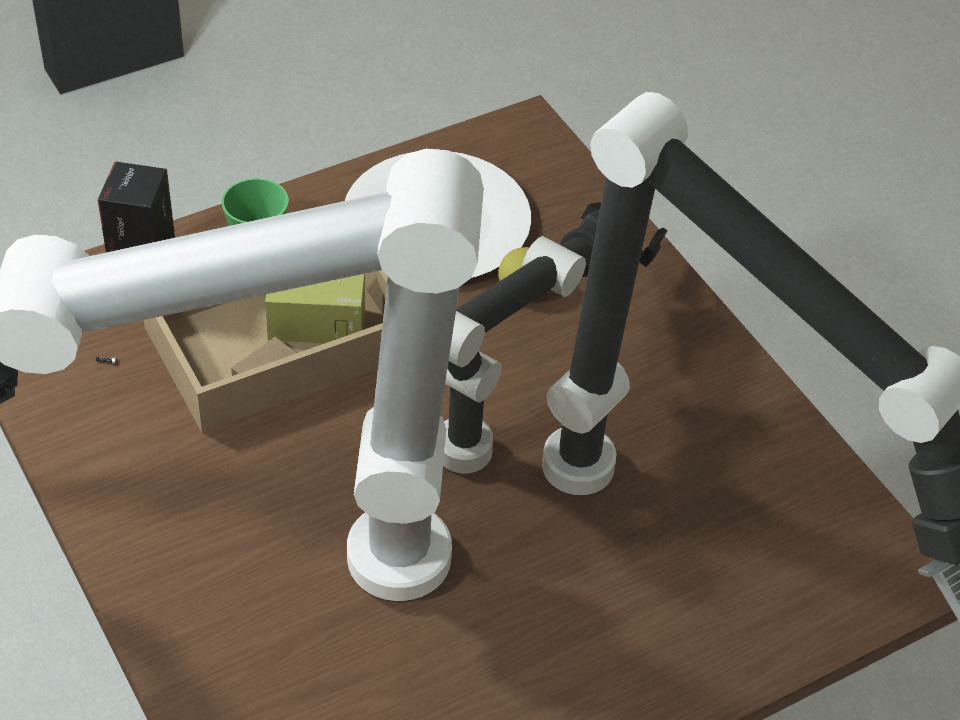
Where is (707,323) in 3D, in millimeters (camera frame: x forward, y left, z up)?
(2415, -305, 49)

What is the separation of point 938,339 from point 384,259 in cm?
222.7

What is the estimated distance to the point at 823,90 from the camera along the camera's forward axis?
417.6 cm

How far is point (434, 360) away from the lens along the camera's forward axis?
5.987 ft

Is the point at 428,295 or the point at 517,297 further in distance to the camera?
the point at 517,297

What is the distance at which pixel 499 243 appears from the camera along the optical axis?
8.147 ft

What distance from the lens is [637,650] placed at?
2.068 m

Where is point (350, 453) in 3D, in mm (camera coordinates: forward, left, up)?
(2241, 161, -116)

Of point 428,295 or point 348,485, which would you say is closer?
point 428,295

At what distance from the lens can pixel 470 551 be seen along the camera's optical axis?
215.0 centimetres

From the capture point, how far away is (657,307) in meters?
2.430

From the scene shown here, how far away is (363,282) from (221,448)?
0.940ft

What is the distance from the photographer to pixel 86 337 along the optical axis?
2.350 m

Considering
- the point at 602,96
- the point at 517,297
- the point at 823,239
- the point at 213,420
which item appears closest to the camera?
the point at 517,297

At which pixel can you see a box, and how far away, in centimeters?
(317, 311), 231.2 centimeters

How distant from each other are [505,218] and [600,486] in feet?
1.584

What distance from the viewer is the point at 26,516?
3276mm

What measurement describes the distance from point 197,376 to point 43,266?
1.862 ft
